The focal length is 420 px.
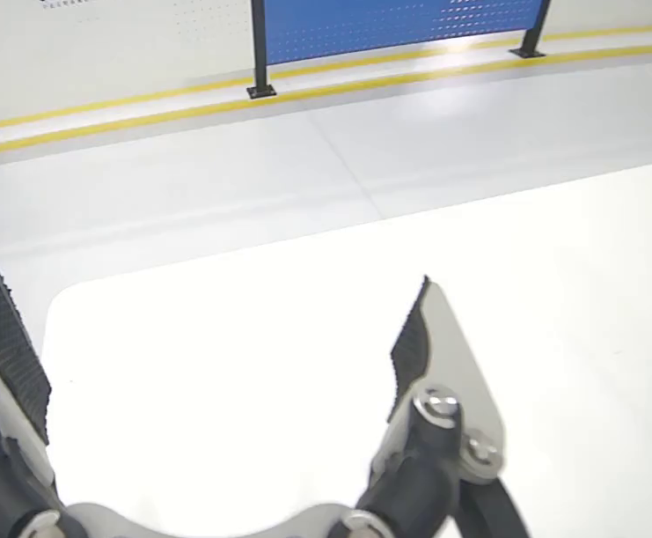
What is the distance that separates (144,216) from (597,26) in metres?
2.633

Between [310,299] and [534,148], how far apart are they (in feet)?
5.710

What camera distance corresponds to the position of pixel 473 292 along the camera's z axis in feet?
1.362

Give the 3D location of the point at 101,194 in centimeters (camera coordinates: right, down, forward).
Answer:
(-87.0, -29.8, 150.9)

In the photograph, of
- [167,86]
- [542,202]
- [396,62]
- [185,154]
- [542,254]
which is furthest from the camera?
[396,62]

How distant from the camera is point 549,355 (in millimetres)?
373

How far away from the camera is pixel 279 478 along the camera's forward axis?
0.909ft

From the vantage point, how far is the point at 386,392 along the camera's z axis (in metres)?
0.333

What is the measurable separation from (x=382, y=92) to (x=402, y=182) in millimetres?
736

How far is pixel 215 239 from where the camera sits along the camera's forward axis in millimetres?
1384

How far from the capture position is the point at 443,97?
211.7 centimetres

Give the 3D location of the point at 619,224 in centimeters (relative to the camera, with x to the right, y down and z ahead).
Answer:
(29.7, -4.6, 49.8)

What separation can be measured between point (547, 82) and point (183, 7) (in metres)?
1.753

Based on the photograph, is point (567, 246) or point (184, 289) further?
point (567, 246)

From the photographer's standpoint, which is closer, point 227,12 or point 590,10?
point 227,12

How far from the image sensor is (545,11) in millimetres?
2293

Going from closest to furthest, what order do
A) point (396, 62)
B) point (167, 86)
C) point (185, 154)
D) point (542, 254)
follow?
point (542, 254) → point (185, 154) → point (167, 86) → point (396, 62)

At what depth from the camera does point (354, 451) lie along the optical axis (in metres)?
0.298

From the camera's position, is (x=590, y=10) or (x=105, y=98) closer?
(x=105, y=98)

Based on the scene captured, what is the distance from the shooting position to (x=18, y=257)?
4.155ft

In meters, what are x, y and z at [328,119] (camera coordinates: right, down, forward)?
(0.014, -0.676, 1.946)

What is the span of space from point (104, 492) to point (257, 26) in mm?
2013

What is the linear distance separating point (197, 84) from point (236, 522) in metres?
2.044
